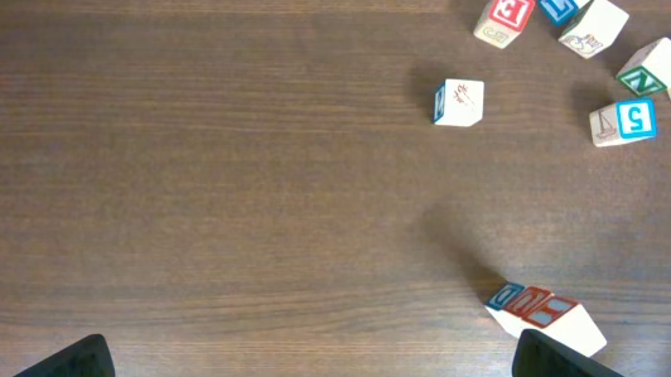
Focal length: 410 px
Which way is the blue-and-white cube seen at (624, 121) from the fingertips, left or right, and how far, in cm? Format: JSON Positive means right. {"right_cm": 24.7}
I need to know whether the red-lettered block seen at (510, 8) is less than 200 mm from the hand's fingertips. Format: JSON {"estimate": false}
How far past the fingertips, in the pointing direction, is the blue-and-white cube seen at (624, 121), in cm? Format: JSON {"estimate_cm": 25.3}
